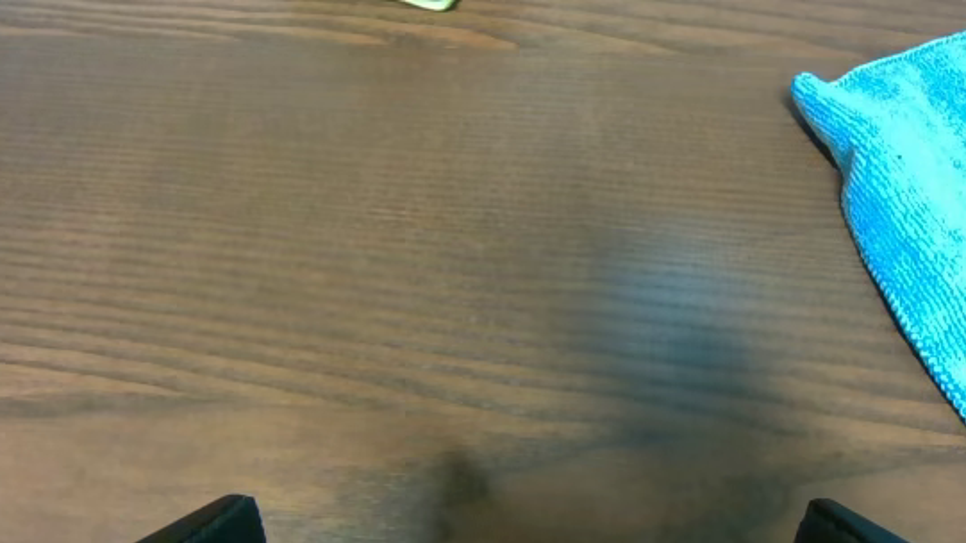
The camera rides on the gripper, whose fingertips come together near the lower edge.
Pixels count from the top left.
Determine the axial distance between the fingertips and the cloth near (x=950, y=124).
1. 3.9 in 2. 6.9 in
2
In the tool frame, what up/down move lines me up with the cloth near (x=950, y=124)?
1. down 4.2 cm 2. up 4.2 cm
2
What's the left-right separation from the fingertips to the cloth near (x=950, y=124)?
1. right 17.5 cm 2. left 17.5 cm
1
